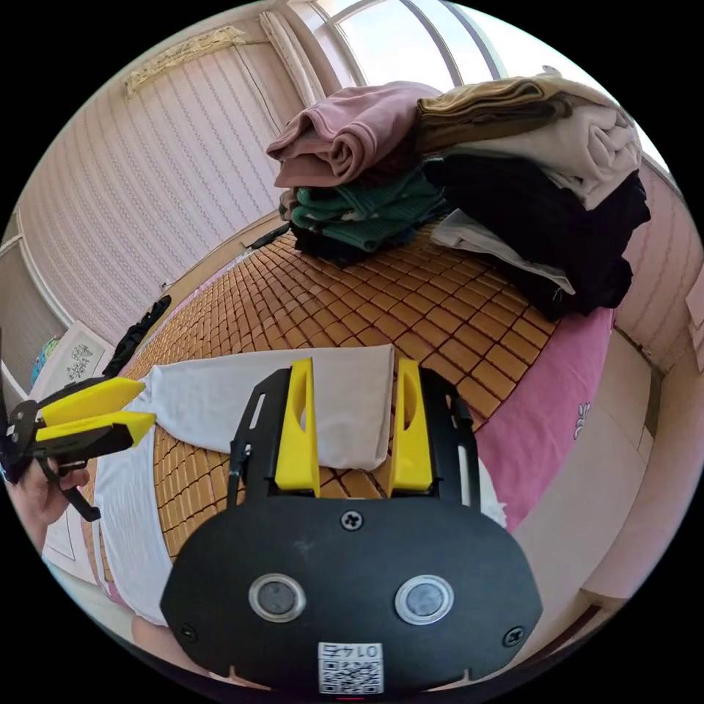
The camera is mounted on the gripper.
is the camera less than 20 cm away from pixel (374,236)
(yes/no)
No.
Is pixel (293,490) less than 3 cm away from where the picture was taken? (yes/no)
No.
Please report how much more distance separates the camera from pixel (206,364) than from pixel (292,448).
25.0 cm.
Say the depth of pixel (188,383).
Close to 30.8 cm.
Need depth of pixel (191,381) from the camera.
31.0 cm or so.
